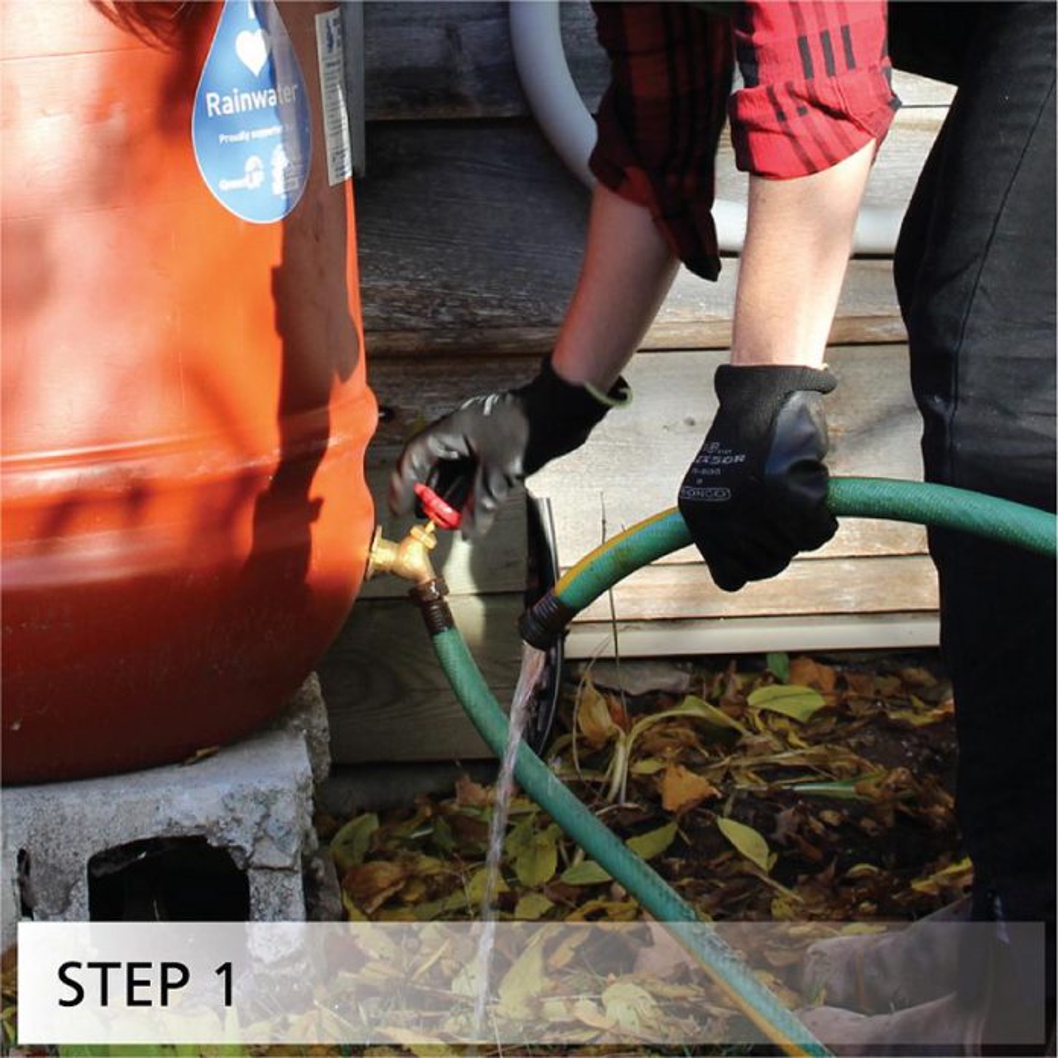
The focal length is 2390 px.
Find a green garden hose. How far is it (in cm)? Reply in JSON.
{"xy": [839, 505], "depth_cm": 175.3}
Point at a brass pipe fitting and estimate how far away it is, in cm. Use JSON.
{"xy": [405, 555], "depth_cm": 214.9}
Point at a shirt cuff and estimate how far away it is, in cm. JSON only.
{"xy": [809, 122], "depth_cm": 163.4}
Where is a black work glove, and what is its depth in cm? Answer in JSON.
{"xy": [499, 443], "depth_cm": 199.8}
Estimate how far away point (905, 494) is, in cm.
173.2
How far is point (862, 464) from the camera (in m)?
2.692
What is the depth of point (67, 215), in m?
1.984
